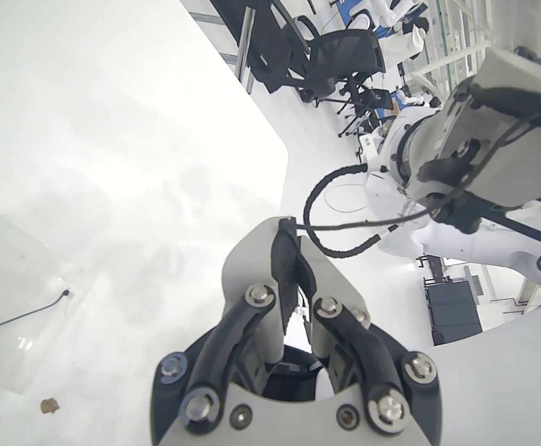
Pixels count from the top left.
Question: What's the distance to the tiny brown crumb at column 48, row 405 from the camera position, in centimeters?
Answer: I'd say 19.4 centimeters.

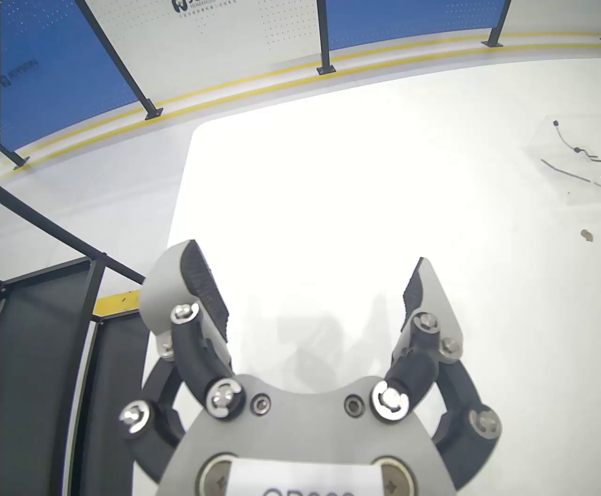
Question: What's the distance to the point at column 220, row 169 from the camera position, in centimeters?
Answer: I'd say 30.1 centimeters.

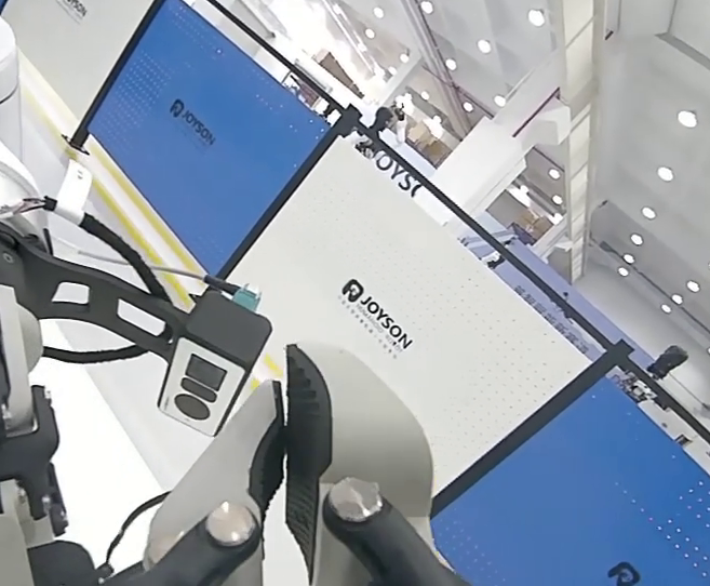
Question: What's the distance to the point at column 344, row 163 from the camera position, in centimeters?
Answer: I'd say 147.0 centimeters.

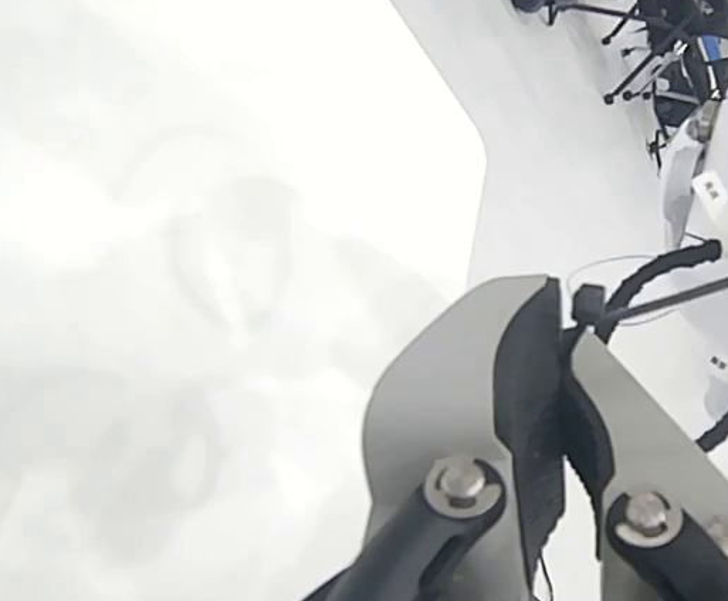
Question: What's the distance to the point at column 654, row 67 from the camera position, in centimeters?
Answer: I'd say 384.6 centimeters.

